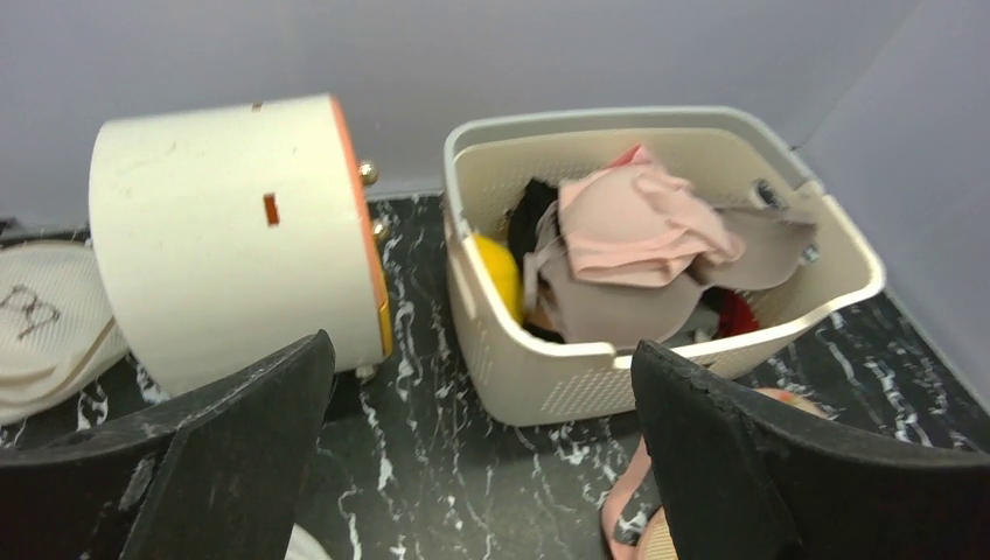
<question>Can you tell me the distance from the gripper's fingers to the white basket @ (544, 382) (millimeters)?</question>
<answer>approximately 277 mm</answer>
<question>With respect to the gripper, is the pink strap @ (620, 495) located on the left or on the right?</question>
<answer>right</answer>
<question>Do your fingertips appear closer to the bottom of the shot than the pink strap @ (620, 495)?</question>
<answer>no</answer>
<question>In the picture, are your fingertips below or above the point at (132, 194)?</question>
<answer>below</answer>
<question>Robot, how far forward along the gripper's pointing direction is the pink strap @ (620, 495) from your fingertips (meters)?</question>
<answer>approximately 0.073 m</answer>
